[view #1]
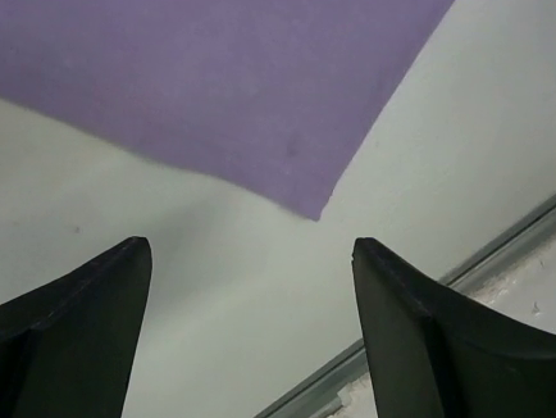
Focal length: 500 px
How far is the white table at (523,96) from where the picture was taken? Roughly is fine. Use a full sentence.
The depth of the white table at (523,96) is 27 centimeters.
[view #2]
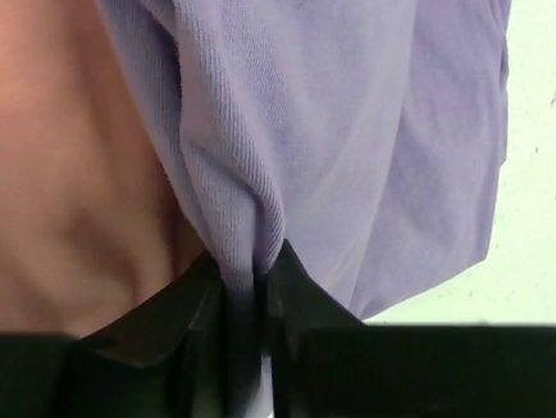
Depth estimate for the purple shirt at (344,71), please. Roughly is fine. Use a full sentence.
The purple shirt at (344,71) is at a depth of 13 centimeters.
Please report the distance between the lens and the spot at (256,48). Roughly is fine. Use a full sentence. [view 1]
From where the picture was taken, the spot at (256,48) is about 22 centimeters away.
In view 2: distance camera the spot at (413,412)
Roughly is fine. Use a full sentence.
Looking through the camera, the spot at (413,412) is about 3 centimeters away.
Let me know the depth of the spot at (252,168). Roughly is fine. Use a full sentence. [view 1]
The image puts the spot at (252,168) at a depth of 24 centimeters.
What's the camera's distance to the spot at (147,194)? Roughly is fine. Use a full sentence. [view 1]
Looking through the camera, the spot at (147,194) is about 23 centimeters away.
